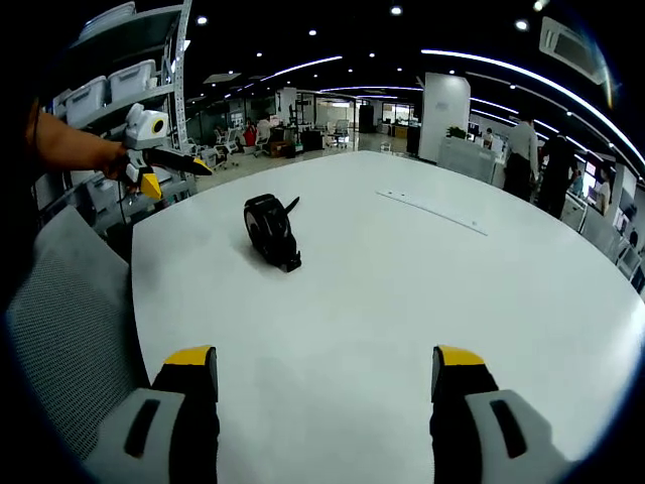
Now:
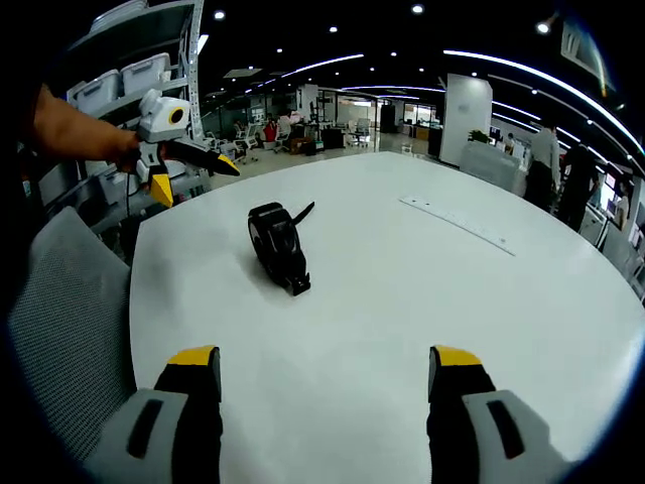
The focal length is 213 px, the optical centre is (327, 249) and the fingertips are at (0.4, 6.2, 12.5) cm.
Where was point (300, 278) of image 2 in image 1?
[292, 257]
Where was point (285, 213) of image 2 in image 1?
[278, 202]
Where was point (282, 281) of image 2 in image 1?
[276, 262]
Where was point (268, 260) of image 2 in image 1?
[264, 243]
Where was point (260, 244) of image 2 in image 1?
[257, 230]
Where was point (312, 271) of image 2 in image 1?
[302, 253]
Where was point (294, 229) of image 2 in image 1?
[286, 216]
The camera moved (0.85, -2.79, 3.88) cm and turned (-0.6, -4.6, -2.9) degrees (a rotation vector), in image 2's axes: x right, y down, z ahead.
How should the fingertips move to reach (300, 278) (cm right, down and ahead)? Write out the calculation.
Match in image 1: (292, 257)
Lens distortion: small
With the camera's turn undone = (292, 257) rotated by (0.6, 4.6, 2.9) degrees = (309, 253)
Shift in y = 253 - 278 = -25 px
Pixels from centre = 253 - 249 = 4 px
Depth = (focal length * move down - pixels from centre * move ahead) / shift = (213 * (-2.79) - 4 * 3.88) / (-25) = (-594.27 - 15.52) / (-25) = -609.79 / (-25) = 24.4 cm
Right of the camera = (x - centre x) * depth / focal length = (300 - 327) * 24.4 / 213 = -3.1 cm
Down from the camera = (y - centre y) * depth / focal length = (278 - 249) * 24.4 / 213 = 3.3 cm
From the fingertips = (right, down, depth) - fingertips = (-3.1, 3.3, 24.4) - (0.4, 6.2, 12.5) = (-3.5, -2.9, 11.9) cm
Would the fingertips close on that exact spot? no
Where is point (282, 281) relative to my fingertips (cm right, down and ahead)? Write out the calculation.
Match in image 1: (276, 262)
Lens distortion: small
With the camera's turn undone = (276, 262) rotated by (0.6, 4.6, 2.9) degrees = (293, 257)
Shift in y = 257 - 281 = -24 px
Pixels from centre = 257 - 249 = 8 px
Depth = (focal length * move down - pixels from centre * move ahead) / shift = (213 * (-2.79) - 8 * 3.88) / (-24) = (-594.27 - 31.04) / (-24) = -625.31 / (-24) = 26.1 cm
Right of the camera ~ -5.6 cm
Down from the camera ~ 4.1 cm
From the fingertips = (right, down, depth) - fingertips = (-5.6, 4.1, 26.1) - (0.4, 6.2, 12.5) = (-6.0, -2.1, 13.6) cm
Would the fingertips close on that exact spot? no
